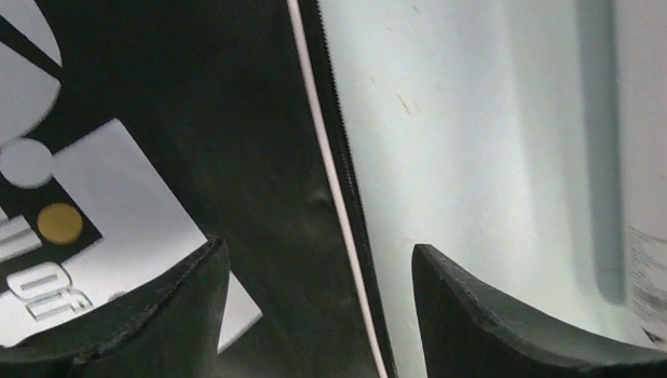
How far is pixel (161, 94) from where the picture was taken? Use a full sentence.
Pixel (161, 94) appears at a camera distance of 144 mm.
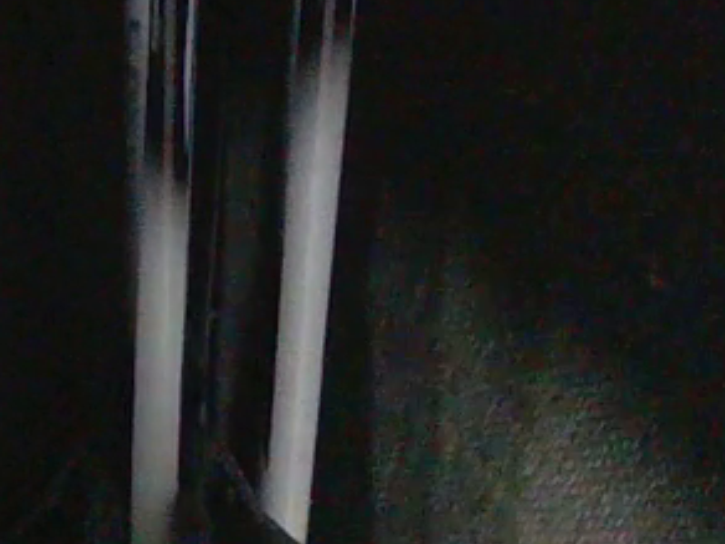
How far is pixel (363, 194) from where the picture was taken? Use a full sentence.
Pixel (363, 194) appears at a camera distance of 171 mm.
